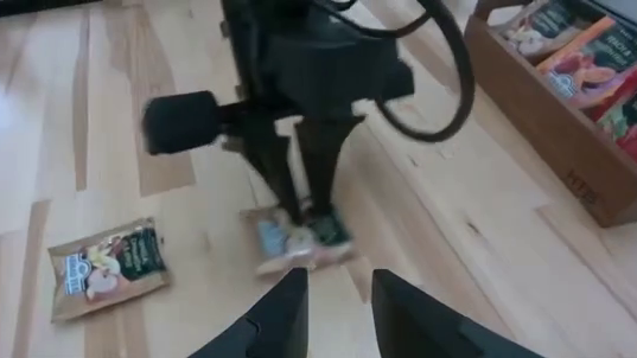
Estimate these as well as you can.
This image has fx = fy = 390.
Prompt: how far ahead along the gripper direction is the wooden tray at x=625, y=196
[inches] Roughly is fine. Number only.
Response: 6

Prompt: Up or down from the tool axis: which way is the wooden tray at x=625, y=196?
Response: down

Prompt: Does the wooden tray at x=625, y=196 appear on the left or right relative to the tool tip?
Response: right

